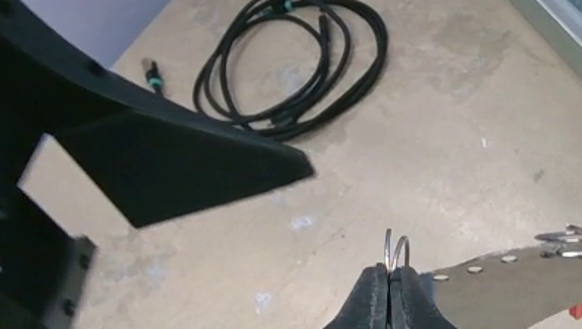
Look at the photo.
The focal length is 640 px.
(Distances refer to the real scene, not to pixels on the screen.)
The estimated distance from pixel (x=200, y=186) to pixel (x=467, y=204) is 0.29m.
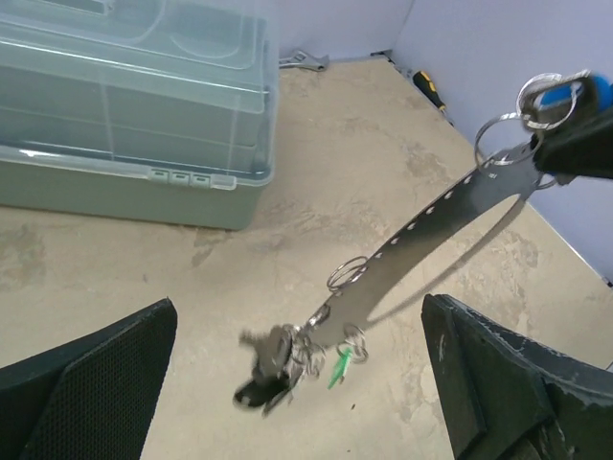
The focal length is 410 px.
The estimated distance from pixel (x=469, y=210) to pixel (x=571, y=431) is 0.11m.
